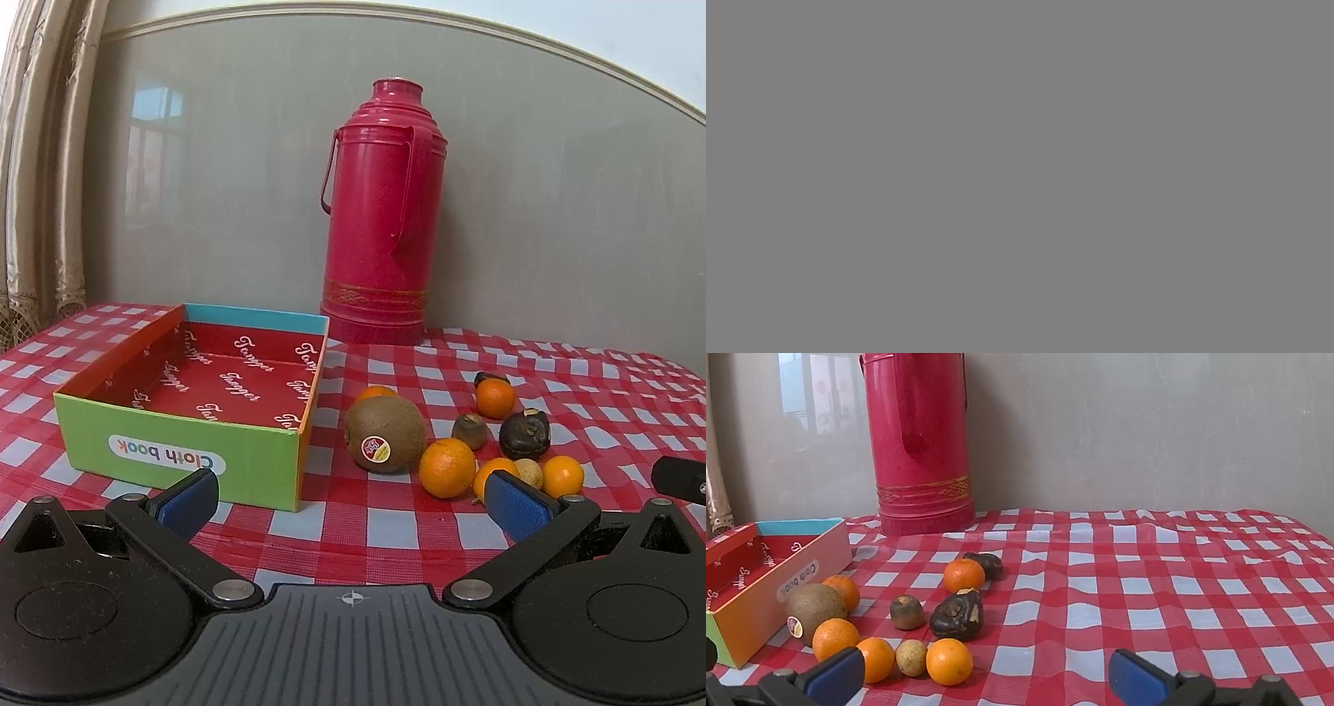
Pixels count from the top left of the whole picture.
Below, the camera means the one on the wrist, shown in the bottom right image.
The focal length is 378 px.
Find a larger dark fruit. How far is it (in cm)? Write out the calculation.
Location: (958, 615)
Edge pixels: (929, 620), (982, 612)
Size in the image = √((982 - 929)² + (620 - 612)²) = 54 px
Actual size ≈ 4.5 cm
Depth = focal length · actual size / size in the image = 378 · 4.5 / 54 = 31.5 cm
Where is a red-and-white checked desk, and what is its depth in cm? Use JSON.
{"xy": [1175, 583], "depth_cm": 35.4}
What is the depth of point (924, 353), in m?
0.430
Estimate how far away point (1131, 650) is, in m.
0.269
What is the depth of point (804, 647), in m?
0.299
